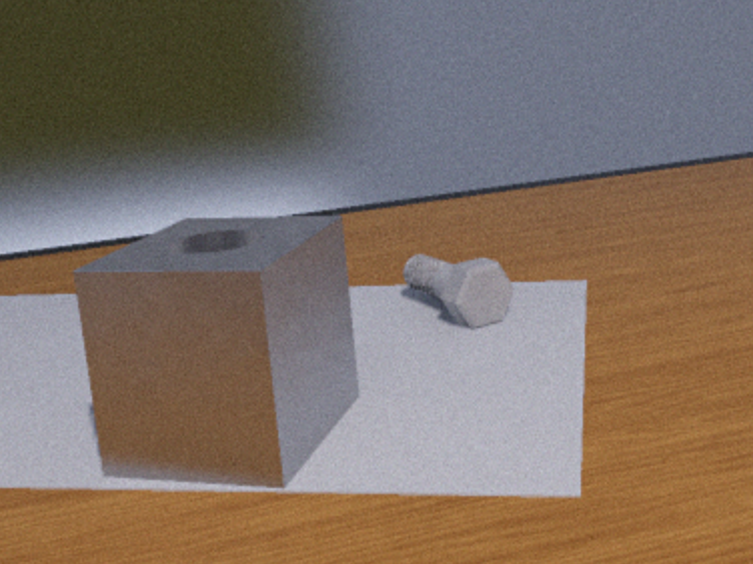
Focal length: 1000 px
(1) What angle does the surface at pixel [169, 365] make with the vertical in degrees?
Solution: Around 0 deg.
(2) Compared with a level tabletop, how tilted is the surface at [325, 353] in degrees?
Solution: Around 90 deg.
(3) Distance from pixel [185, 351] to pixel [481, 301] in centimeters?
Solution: Around 18.7 cm.
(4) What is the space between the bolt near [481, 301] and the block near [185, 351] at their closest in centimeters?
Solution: Around 8.3 cm.
